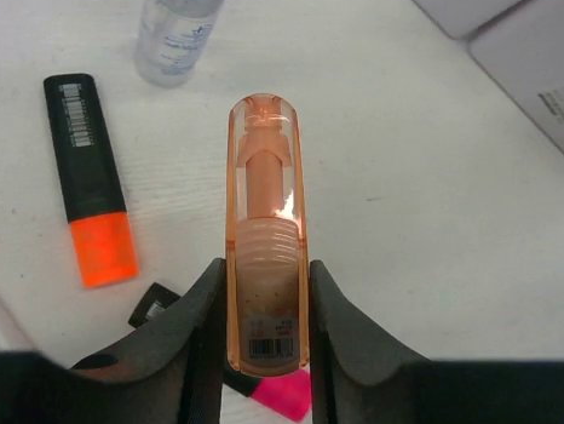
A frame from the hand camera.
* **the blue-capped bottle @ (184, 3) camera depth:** 0.184 metres
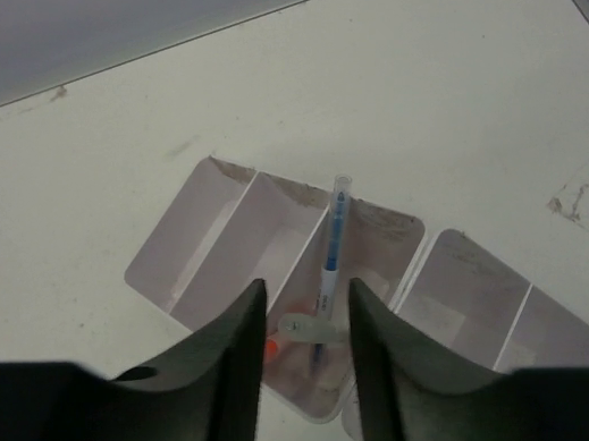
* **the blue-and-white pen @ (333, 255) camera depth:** 0.226 metres
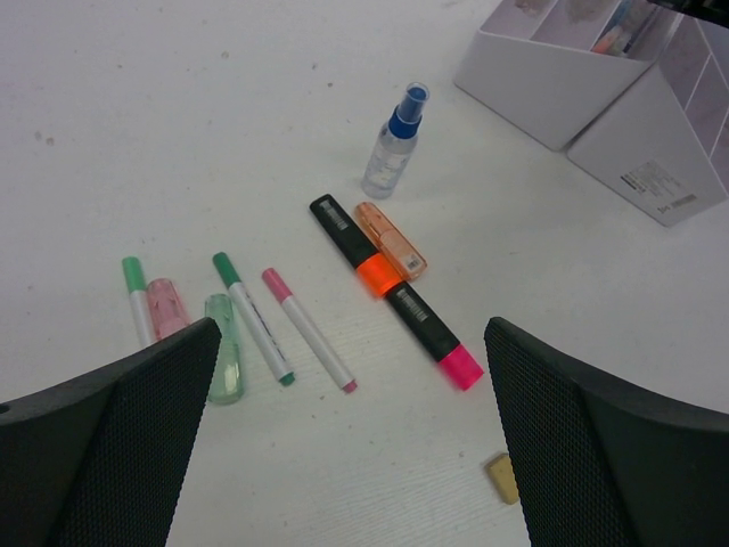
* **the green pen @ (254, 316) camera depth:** 0.357 metres
